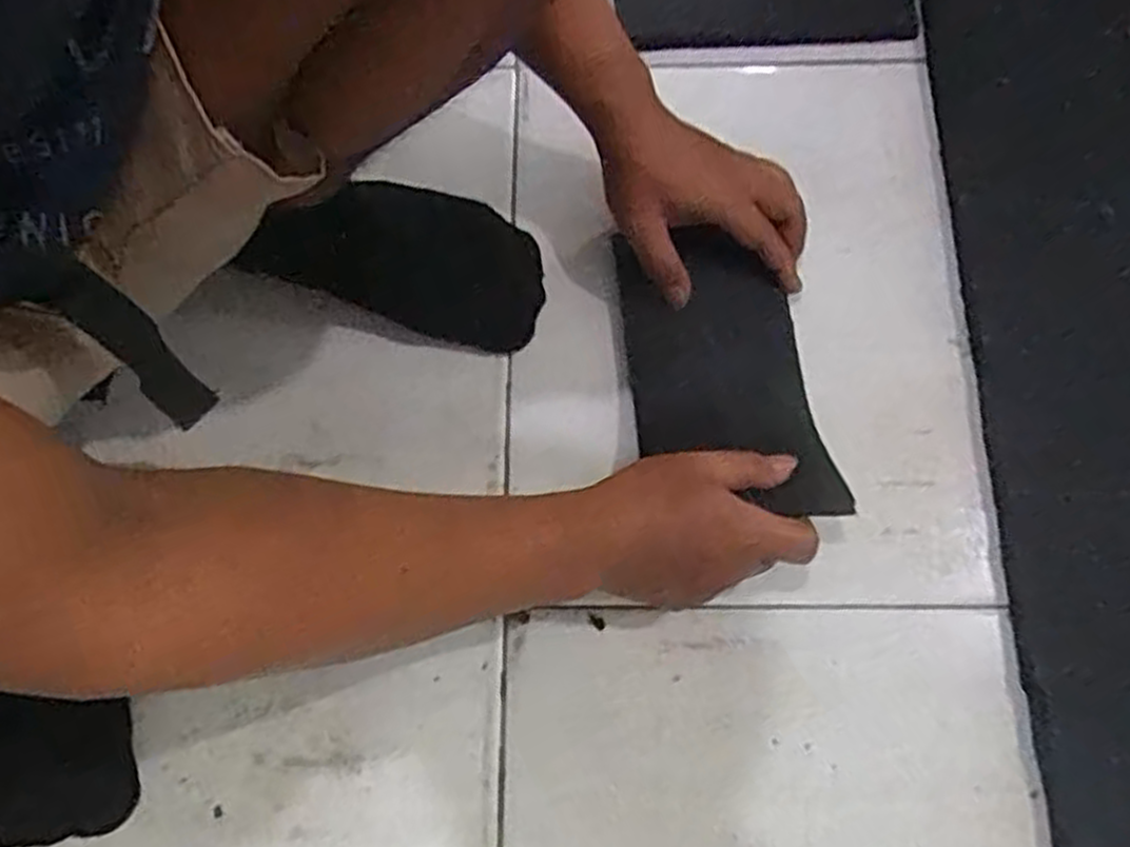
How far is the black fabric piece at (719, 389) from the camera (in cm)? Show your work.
Opposite edges: (709, 225), (750, 501)
True span ≈ 17.2 cm
Apparent span = sqrt((750 - 709)^2 + (501 - 225)^2) = 279 px
Focal length ≈ 840 px
Distance from the camera = focal length * true span / apparent span = 840 * 17.2 / 279 = 51.8 cm
